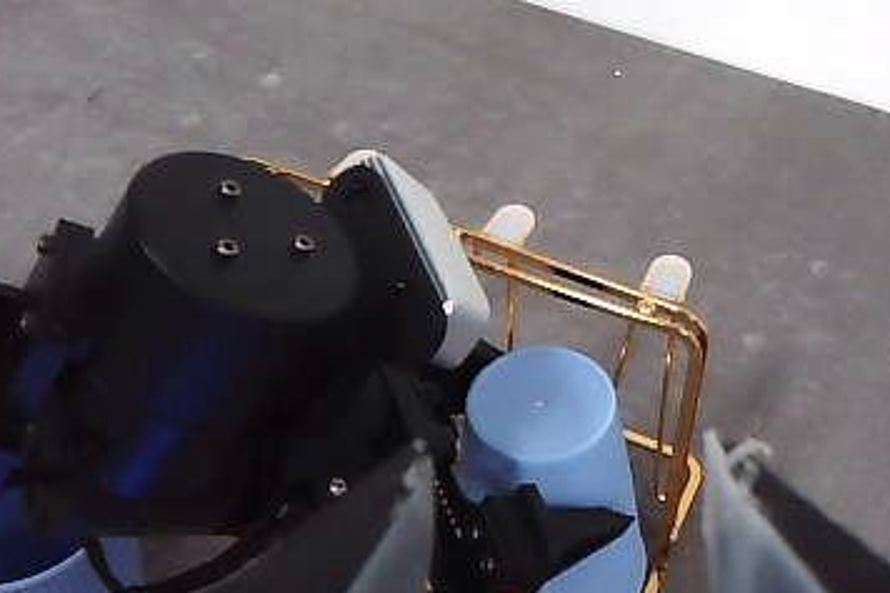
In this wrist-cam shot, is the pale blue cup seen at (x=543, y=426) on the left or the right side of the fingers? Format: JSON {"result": "left"}
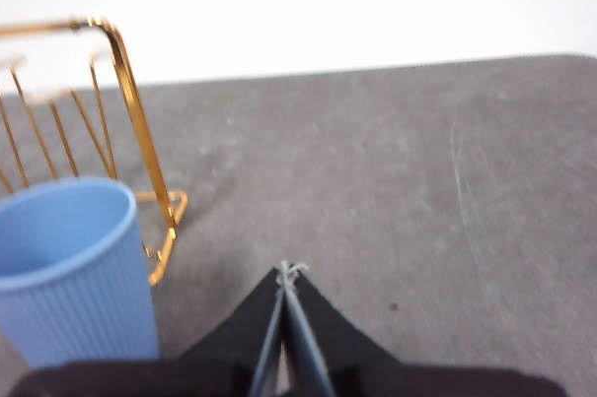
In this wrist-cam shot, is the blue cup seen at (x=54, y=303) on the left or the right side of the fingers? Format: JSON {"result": "left"}
